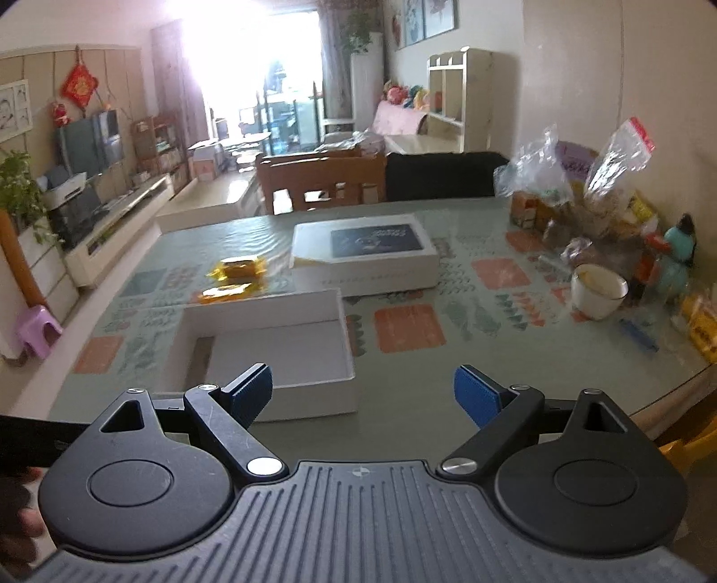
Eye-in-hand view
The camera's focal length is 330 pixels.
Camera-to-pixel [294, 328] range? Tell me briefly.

About 1.7 feet.

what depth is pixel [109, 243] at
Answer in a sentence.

I'd estimate 7.4 feet.

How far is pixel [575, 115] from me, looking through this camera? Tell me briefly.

Around 2.6 feet.

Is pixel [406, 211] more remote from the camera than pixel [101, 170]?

No.

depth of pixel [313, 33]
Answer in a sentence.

The depth is 11.1 feet.

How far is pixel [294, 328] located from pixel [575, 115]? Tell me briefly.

Roughly 3.4 feet in a straight line.

